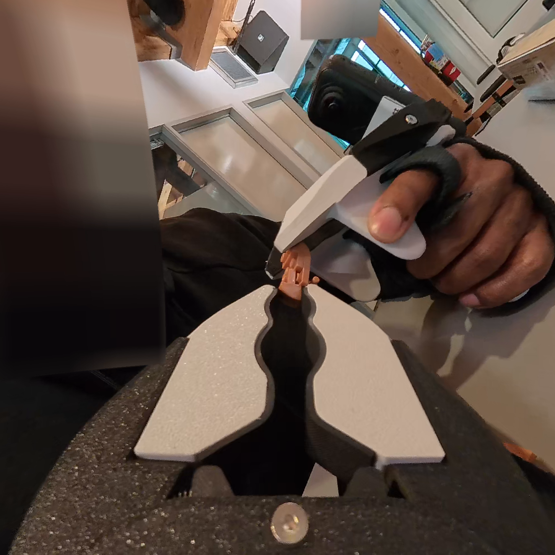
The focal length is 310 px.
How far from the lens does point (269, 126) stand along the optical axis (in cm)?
363.8

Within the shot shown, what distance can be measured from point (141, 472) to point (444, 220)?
0.515ft

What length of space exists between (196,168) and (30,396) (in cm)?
290.2

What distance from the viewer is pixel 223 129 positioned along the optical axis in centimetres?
339.2

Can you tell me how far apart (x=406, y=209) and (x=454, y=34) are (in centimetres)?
689.3

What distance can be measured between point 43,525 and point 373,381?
72 millimetres

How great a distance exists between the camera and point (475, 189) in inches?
6.44

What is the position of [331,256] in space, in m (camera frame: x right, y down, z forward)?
(0.034, -0.011, 0.188)

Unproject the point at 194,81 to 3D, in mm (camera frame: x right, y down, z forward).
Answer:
(-818, -1939, 3399)

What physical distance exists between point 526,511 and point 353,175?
13.2 centimetres

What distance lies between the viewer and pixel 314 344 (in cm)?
9.6

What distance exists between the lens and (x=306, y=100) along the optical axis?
483.6 cm

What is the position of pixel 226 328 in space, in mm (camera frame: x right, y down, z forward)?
(-16, 17, 98)

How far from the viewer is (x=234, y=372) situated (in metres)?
0.081

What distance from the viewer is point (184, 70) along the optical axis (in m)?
3.420

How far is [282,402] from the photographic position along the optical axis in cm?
26.7

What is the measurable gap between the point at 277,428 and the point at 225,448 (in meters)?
0.211

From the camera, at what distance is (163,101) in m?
2.972
